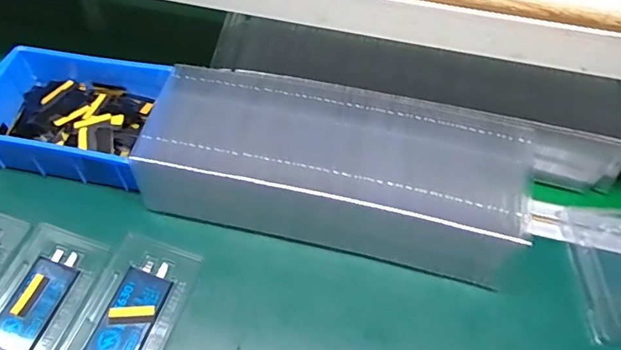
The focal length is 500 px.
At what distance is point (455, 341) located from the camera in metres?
0.464

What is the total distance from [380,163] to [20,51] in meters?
0.414

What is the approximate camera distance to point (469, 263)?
47.3cm

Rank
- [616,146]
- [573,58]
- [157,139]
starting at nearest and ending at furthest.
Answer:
[573,58]
[157,139]
[616,146]

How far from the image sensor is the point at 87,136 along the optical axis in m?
0.511

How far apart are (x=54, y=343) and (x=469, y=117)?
0.427 meters

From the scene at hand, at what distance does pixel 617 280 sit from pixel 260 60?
0.400m

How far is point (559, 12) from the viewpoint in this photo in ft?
1.224

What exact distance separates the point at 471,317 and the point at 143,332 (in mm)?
295

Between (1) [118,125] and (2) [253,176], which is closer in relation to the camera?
(2) [253,176]

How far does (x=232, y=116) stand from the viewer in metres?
0.465

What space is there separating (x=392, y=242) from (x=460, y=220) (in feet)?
0.246

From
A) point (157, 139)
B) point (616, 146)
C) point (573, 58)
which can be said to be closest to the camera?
point (573, 58)

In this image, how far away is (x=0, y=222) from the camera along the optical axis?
1.567ft

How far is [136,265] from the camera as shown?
46.2cm

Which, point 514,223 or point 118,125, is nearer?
point 514,223

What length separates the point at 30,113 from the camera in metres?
0.524

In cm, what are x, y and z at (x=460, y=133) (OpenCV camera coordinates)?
(13.6, -3.8, 47.3)

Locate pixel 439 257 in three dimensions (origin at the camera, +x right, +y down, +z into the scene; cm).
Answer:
(11.7, 7.6, 47.7)

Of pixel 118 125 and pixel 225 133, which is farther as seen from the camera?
pixel 118 125

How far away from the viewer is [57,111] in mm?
533

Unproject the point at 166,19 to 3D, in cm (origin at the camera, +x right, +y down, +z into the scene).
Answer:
(-27.7, -29.8, 93.7)

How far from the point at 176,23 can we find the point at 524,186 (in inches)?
28.88
